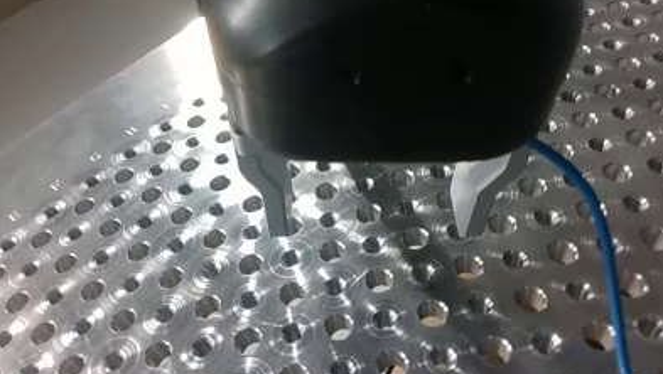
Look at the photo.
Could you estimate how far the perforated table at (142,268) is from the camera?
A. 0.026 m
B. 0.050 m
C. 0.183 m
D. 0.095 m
C.
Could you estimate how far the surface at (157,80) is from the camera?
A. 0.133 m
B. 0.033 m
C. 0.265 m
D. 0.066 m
C.
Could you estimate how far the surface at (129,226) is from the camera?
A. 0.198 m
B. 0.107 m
A.
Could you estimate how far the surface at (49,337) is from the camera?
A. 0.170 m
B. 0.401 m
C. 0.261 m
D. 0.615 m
A.
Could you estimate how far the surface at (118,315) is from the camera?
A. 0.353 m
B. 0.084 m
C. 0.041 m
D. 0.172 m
D.
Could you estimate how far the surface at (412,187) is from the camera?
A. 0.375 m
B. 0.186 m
B.
